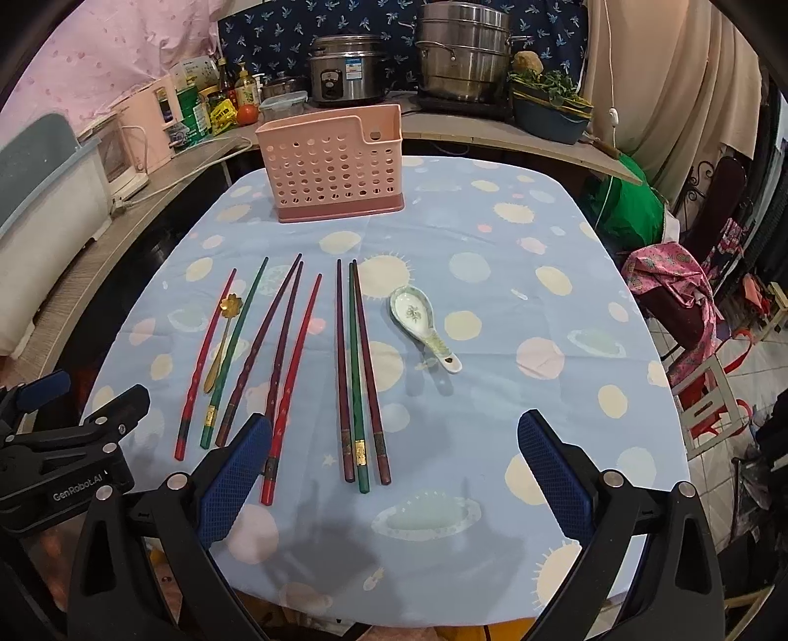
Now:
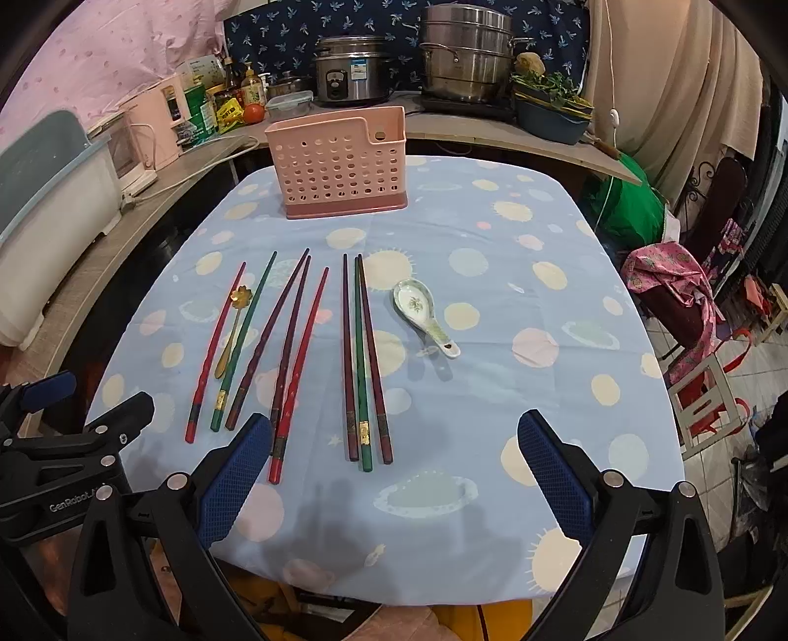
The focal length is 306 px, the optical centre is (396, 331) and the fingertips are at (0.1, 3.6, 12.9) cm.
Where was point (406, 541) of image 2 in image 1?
[407, 562]
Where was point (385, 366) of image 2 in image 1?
[382, 380]
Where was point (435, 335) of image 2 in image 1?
[434, 347]
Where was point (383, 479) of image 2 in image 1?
[382, 501]
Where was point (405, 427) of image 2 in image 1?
[403, 446]
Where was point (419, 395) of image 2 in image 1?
[418, 411]
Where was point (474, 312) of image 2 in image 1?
[475, 321]
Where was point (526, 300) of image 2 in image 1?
[530, 307]
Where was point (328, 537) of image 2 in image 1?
[325, 559]
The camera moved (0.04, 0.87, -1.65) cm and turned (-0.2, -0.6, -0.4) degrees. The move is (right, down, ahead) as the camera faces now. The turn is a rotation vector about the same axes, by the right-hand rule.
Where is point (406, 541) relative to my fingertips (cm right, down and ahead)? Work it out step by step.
In image 1: (407, 562)
Lens distortion: too large to triangulate
Estimated depth ≈ 17.9 cm
Right of the camera ≈ 0.7 cm
Down from the camera ≈ 14.8 cm
From the fingertips = (right, down, depth) − fingertips = (0.7, 14.8, 17.9) − (0.1, 3.6, 12.9) = (0.6, 11.2, 5.0) cm
Is that point where the fingertips would close? no
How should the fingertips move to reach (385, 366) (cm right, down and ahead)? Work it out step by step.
In image 1: (382, 380)
Lens distortion: small
Without the rotation = (382, 380) rotated by (0.2, 0.6, 0.4) degrees = (385, 379)
Parallax in y = 379 − 366 = 13 px
Pixels from centre = 379 − 331 = 48 px
Depth = (focal length × move down − pixels from centre × move ahead) ÷ parallax = (306 × 0.87 − 48 × (-1.65)) ÷ 13 = (266.22 − (-79.2)) ÷ 13 = 345.42 ÷ 13 = 26.6 cm
Right of the camera = (x − centre x) × depth ÷ focal length = (385 − 396) × 26.6 ÷ 306 = -1.0 cm
Down from the camera = (y − centre y) × depth ÷ focal length = (366 − 331) × 26.6 ÷ 306 = 3.0 cm
From the fingertips = (right, down, depth) − fingertips = (-1.0, 3.0, 26.6) − (0.1, 3.6, 12.9) = (-1.1, -0.6, 13.7) cm
Is that point where the fingertips would close? no
